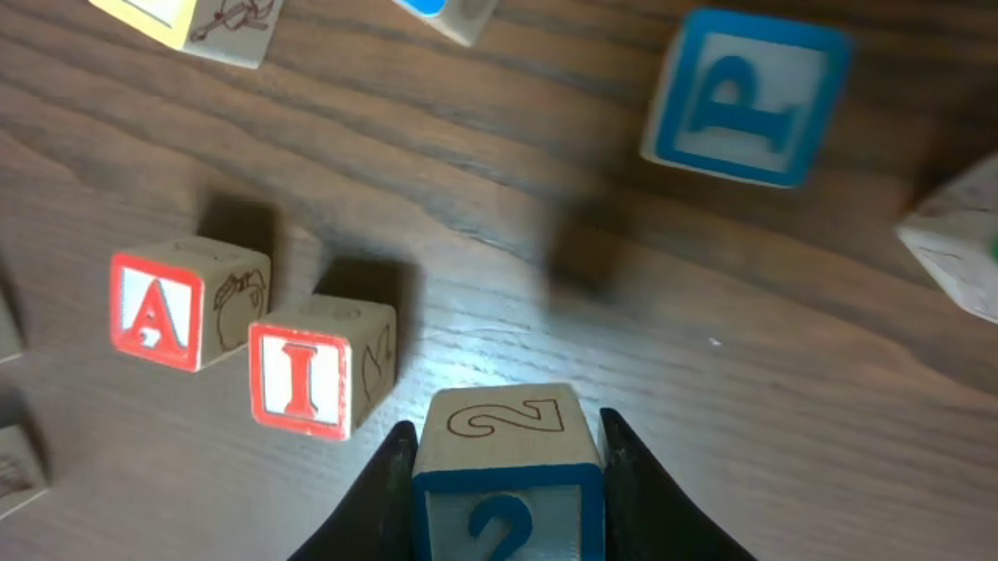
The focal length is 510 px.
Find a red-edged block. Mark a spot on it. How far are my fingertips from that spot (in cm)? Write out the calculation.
Where the fingertips would meet: pixel (493, 464), depth ~ 9.5 cm
Red-edged block: pixel (320, 342), depth ~ 12.9 cm
Forward = object depth - fingertip depth = 12.9 - 9.5 = 3.4 cm
Right of the fingertips ~ -4.4 cm
Down from the fingertips ~ -1.9 cm
Total distance = sqrt(forward**2 + right**2 + down**2) = sqrt(3.4**2 + (-4.4)**2 + (-1.9)**2) = 5.9 cm
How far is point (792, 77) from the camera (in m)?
0.095
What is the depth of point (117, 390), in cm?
18.7
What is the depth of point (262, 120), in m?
0.151
